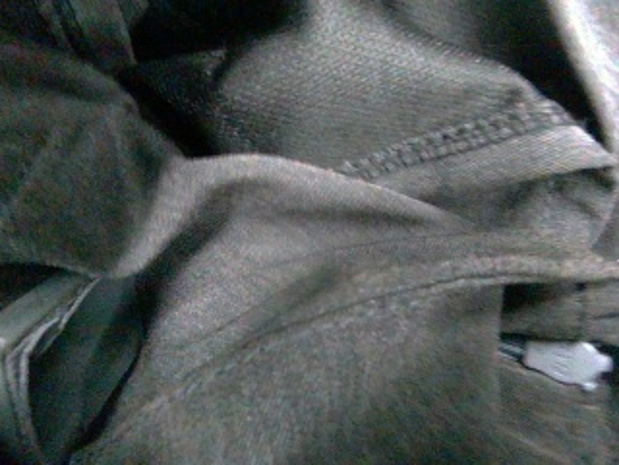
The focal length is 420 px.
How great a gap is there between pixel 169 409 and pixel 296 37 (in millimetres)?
76

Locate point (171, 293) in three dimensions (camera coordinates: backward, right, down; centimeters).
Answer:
(-8.3, -2.7, 1.2)

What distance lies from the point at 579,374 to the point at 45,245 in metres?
0.097

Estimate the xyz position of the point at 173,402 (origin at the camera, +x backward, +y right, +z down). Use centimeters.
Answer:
(-7.1, -2.3, 2.9)

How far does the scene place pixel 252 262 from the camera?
0.272ft

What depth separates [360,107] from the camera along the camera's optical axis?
9.2cm

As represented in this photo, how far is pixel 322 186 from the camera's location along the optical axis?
8.1cm

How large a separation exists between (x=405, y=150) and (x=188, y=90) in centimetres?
5.0

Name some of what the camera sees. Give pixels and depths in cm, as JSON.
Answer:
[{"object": "garment", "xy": [327, 194], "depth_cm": 8.2}]

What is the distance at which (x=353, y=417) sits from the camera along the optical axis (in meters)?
0.072

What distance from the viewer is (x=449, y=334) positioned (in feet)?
0.241

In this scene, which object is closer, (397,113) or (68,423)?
(68,423)

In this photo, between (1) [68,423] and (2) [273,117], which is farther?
(2) [273,117]

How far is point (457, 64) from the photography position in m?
0.089

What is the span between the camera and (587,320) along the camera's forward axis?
0.077m

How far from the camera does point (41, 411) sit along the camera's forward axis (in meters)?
0.061

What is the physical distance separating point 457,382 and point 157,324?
0.186 ft
